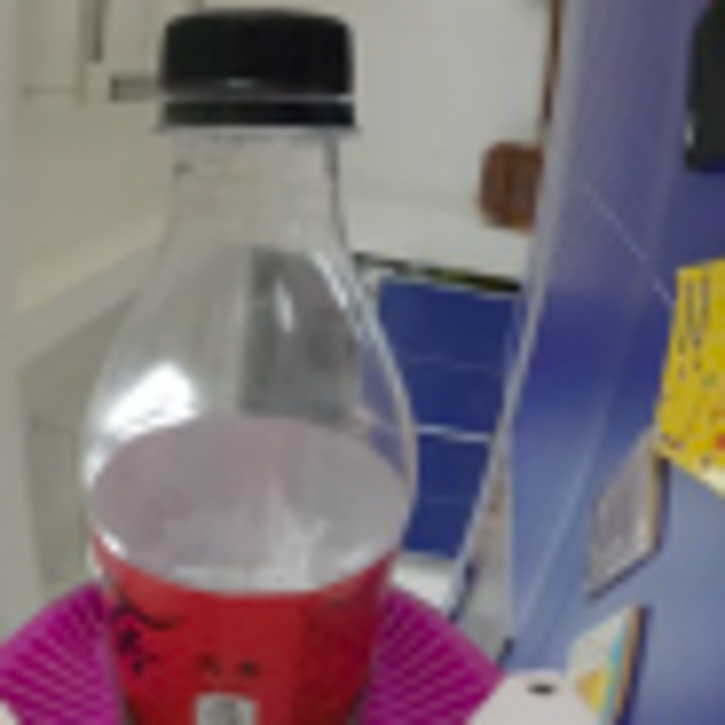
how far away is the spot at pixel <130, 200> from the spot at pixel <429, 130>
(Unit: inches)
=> They're about 108.1 in apart.
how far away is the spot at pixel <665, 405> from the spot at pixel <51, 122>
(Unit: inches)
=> They're about 169.0 in apart.
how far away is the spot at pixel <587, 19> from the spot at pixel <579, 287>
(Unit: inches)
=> They're about 28.5 in apart.
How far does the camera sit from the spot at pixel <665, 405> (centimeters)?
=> 66.6 cm, roughly.
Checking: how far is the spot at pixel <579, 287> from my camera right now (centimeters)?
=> About 135.6 cm from the camera.
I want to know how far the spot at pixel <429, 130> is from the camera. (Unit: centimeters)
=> I'd say 601.7 cm.
